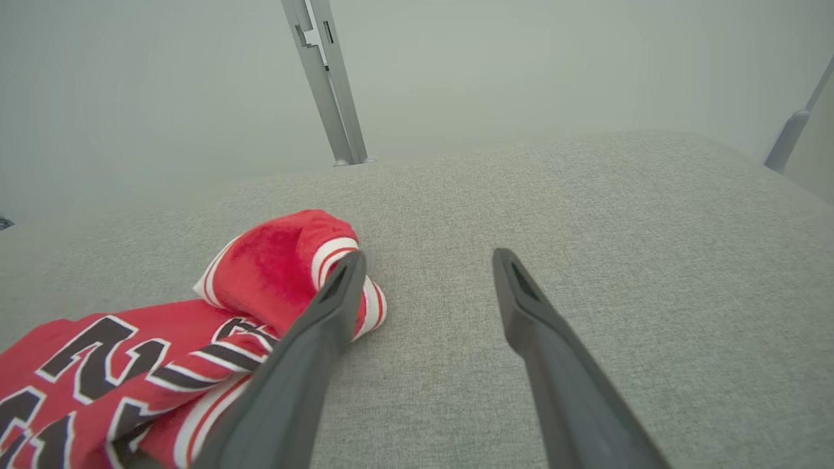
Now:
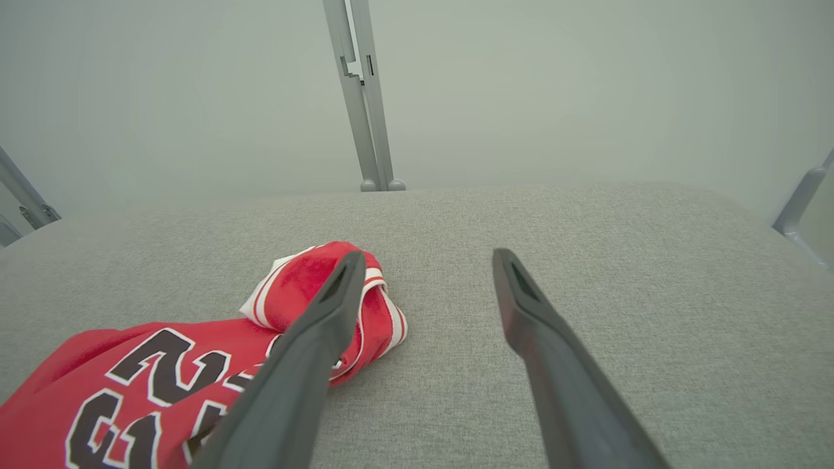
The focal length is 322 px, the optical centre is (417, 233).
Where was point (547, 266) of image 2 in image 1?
[531, 221]
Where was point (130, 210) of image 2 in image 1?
[78, 209]
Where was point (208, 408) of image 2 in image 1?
[126, 406]
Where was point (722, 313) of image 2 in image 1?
[725, 253]
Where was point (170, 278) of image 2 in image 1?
[114, 273]
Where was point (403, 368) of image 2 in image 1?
[374, 345]
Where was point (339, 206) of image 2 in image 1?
[303, 181]
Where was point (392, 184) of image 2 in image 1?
[366, 160]
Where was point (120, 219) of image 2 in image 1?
[67, 218]
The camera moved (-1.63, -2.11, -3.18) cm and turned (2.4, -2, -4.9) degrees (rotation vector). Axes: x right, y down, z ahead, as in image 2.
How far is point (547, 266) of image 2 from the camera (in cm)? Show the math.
In image 1: (531, 221)
Lens distortion: small
With the camera's turn undone = (531, 221) rotated by (-2.4, 2, 4.9) degrees = (544, 245)
Shift in y = 245 - 266 = -21 px
Pixels from centre = 245 - 233 = 12 px
Depth = (focal length * move down - pixels from centre * move ahead) / shift = (322 * (-2.11) - 12 * (-3.18)) / (-21) = (-679.42 - (-38.16)) / (-21) = -641.26 / (-21) = 30.5 cm
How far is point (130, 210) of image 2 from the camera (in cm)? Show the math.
In image 1: (78, 209)
Lens distortion: too large to triangulate
Depth: about 48.7 cm
